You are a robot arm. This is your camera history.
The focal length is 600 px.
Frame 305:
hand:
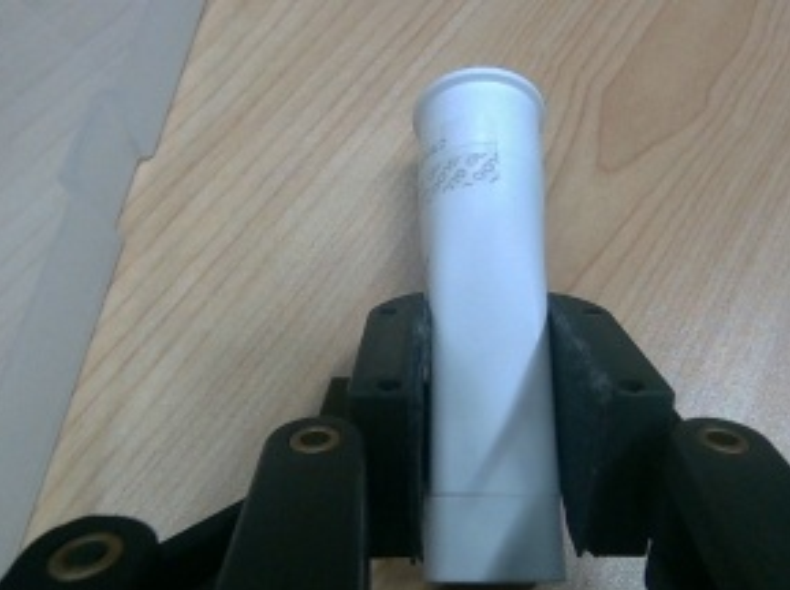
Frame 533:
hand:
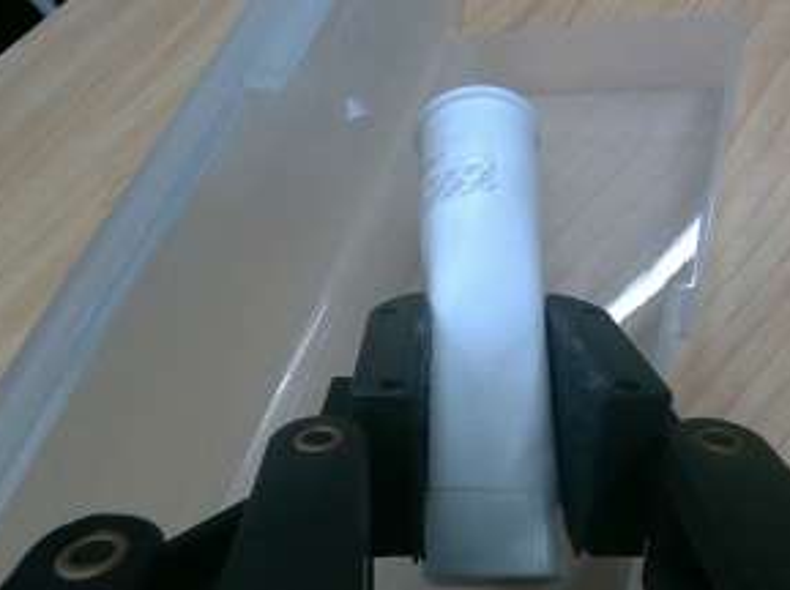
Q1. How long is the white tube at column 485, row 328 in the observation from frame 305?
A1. 7.9 cm

